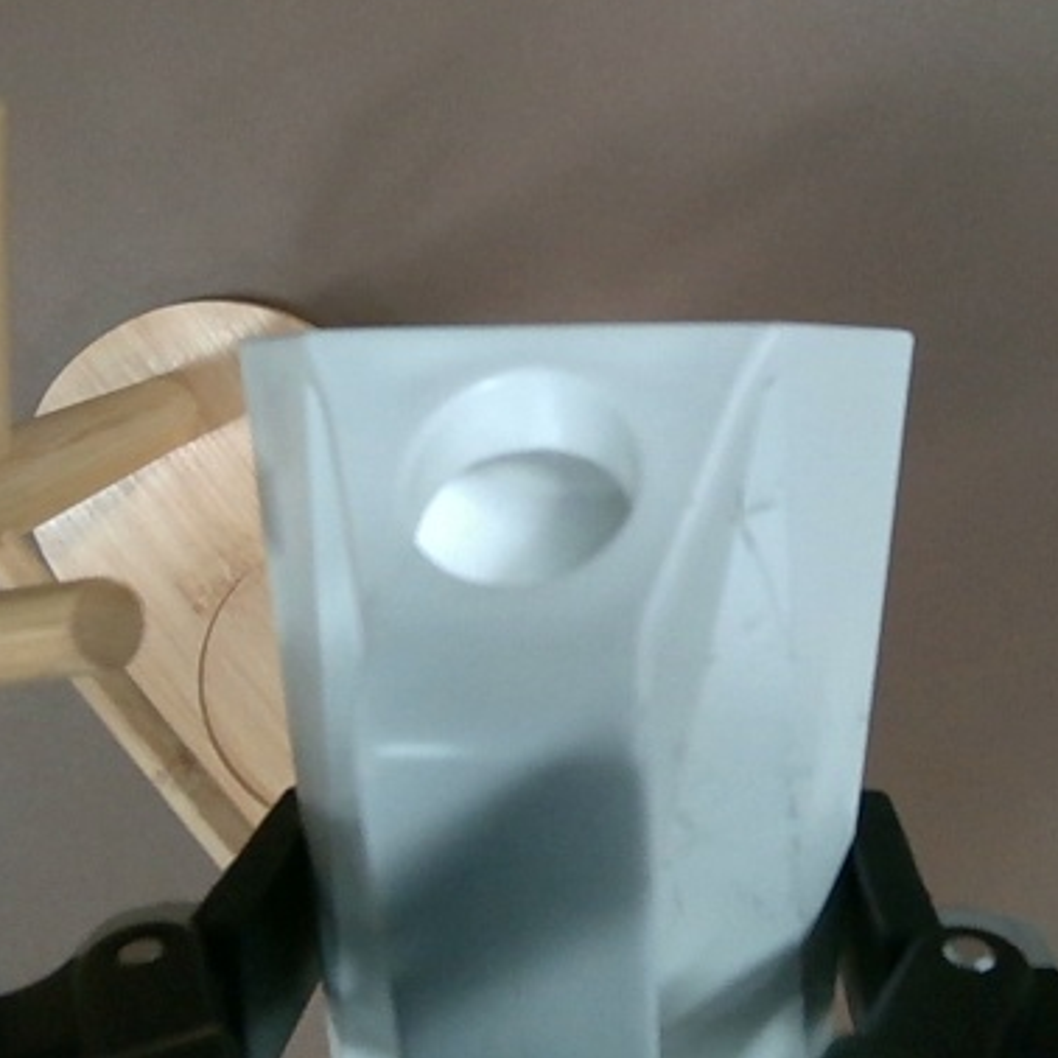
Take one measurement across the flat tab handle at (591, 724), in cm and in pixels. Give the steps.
True size ≈ 7.0 cm
Opposite edges: (292, 724), (866, 724)
Size in pixels = 866 - 292 = 574 px
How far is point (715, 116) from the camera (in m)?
0.377
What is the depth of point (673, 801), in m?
0.125
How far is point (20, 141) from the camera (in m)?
0.354
